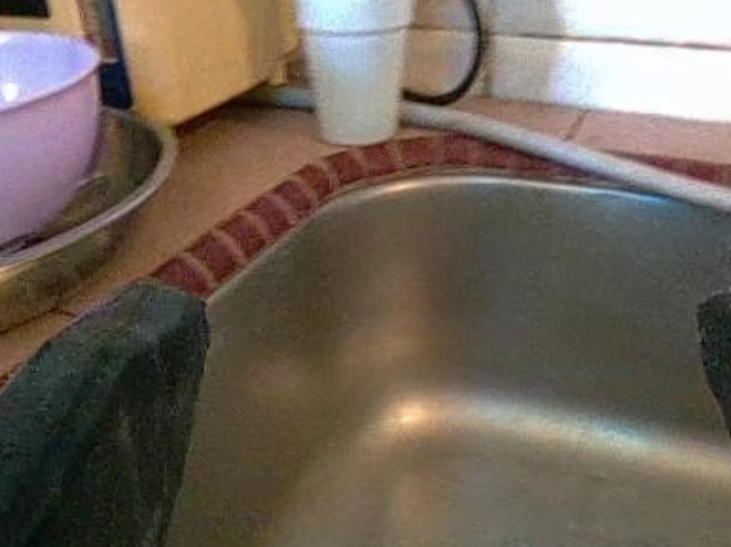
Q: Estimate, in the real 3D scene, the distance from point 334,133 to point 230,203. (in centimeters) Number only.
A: 7.6
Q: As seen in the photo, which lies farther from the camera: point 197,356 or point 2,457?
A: point 197,356
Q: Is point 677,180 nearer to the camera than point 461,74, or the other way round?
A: point 677,180
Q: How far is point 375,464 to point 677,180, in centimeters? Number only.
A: 19.1
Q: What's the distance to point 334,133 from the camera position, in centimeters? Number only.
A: 36.8
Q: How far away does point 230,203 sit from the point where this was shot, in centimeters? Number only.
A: 31.7
